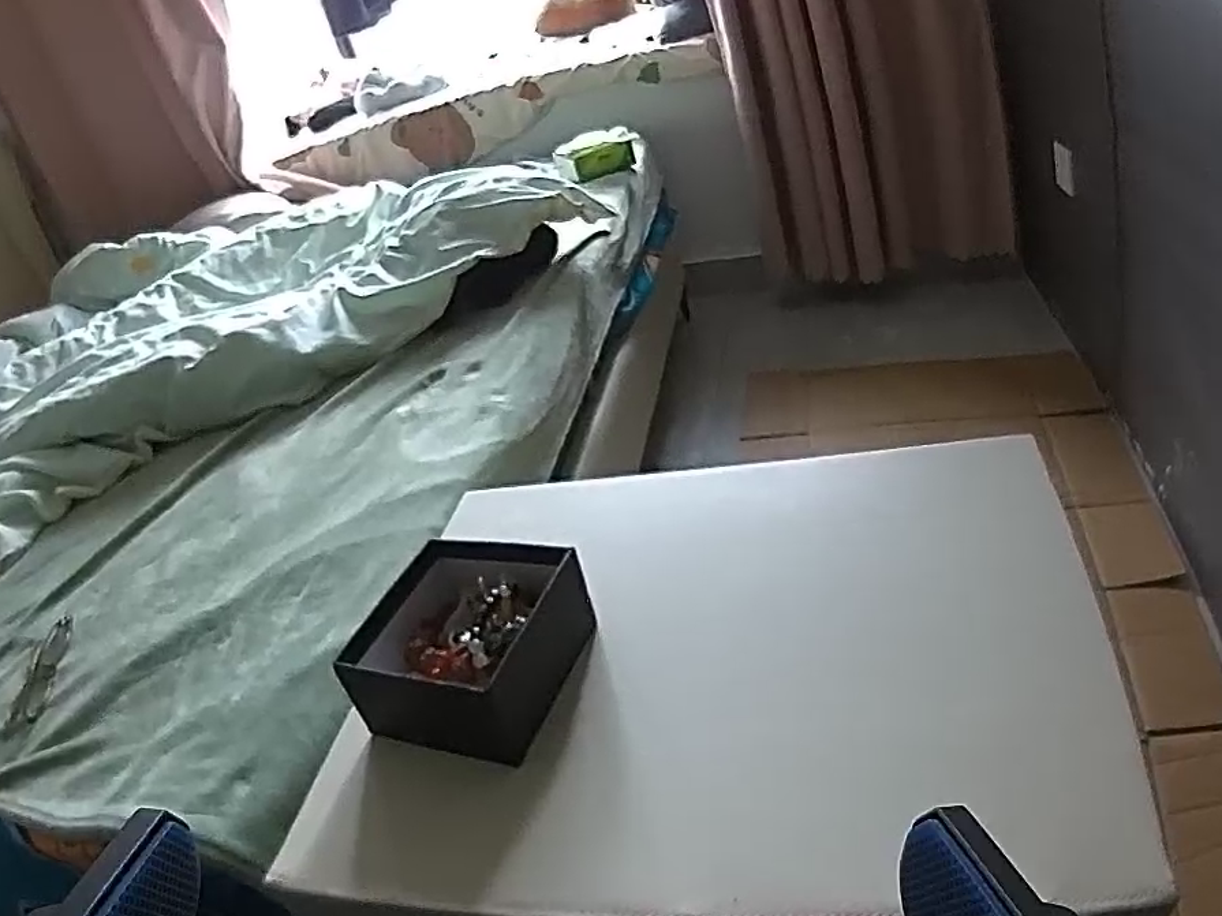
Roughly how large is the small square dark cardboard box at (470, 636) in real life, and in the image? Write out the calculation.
Actual span ≈ 13.4 cm
Endpoints: (412, 741), (522, 543)
Apparent span = sqrt((522 - 412)^2 + (741 - 543)^2) = 227 px
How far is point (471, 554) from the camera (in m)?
0.521
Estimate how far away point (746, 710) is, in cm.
42.4
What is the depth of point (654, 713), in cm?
44.1
